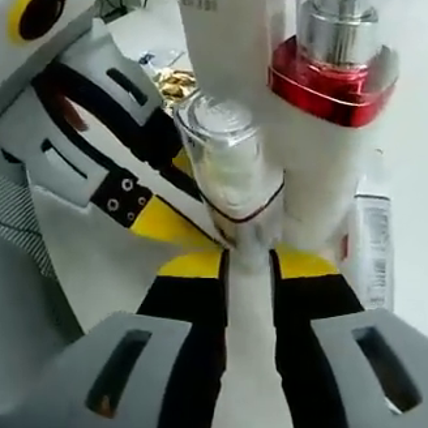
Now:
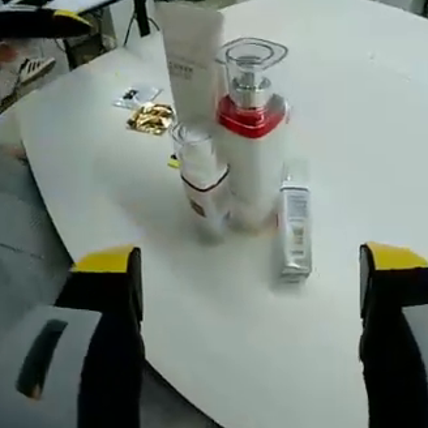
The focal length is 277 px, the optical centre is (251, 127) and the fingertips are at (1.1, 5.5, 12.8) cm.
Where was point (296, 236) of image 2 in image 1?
[378, 274]
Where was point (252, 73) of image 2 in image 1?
out of view
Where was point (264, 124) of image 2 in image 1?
[368, 101]
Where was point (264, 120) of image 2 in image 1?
[366, 93]
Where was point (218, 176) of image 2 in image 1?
[265, 196]
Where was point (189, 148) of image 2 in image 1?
[214, 145]
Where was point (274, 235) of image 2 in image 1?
[339, 266]
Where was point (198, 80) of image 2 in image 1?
[230, 8]
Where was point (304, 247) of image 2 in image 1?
[386, 290]
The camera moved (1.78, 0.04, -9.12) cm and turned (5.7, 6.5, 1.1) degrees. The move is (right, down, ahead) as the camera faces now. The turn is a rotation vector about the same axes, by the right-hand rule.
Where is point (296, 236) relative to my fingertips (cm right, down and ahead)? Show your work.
Same point in image 1: (378, 274)
Lens distortion: too large to triangulate
Estimated depth ≈ 20.6 cm
Right of the camera ≈ 3.6 cm
Down from the camera ≈ 8.7 cm
Offset = (right, down, depth) − fingertips = (3.6, 8.7, 20.6) − (1.1, 5.5, 12.8) = (2.5, 3.2, 7.8) cm
Between the fingers? no
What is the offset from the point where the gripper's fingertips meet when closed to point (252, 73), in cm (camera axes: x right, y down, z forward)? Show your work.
Same point in image 1: out of view, so can't triangulate
Estimated depth ≈ 15.7 cm
Right of the camera = (x − centre x) × depth ÷ focal length = (252 − 251) × 15.7 ÷ 277 = 0.1 cm
Down from the camera = (y − centre y) × depth ÷ focal length = (73 − 127) × 15.7 ÷ 277 = -3.1 cm
Offset = (right, down, depth) − fingertips = (0.1, -3.1, 15.7) − (1.1, 5.5, 12.8) = (-1.0, -8.6, 2.9) cm
Between the fingers? no
